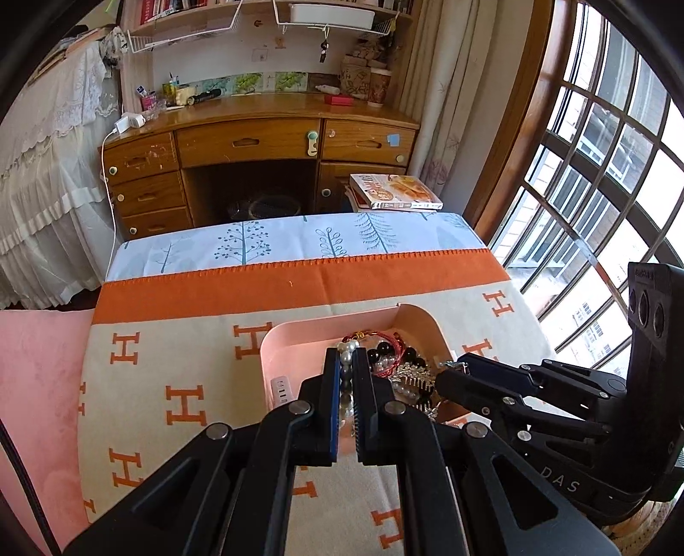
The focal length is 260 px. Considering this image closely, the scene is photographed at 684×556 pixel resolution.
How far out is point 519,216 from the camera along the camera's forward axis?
804 mm

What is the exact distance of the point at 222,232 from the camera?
38.6 centimetres

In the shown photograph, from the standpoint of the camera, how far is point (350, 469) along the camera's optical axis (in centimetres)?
20.4

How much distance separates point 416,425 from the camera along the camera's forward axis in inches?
2.68

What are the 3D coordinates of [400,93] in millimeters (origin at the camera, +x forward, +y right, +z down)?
(848, 249, -814)

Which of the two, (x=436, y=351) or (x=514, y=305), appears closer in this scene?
(x=436, y=351)

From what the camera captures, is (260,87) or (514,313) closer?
(514,313)

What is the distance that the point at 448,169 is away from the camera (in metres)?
0.872

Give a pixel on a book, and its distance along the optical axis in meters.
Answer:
(393, 192), 0.719 meters

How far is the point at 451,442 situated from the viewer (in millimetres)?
65

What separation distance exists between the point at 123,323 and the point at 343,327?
288 millimetres

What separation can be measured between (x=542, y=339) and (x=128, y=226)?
1354 millimetres

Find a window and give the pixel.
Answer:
[599,171]

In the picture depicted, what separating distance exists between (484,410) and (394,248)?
1.039 feet

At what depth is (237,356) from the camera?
26.2 centimetres

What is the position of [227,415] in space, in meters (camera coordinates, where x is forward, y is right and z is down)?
(0.221, -0.111, 0.122)

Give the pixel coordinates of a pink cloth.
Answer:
[39, 385]

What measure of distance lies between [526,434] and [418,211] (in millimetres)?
706

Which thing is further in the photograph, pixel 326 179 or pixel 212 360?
pixel 326 179

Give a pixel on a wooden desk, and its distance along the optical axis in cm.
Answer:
[256,140], 73.5 cm

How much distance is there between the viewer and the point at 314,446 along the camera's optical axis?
0.067m

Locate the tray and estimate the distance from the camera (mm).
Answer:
[290,337], 264 mm
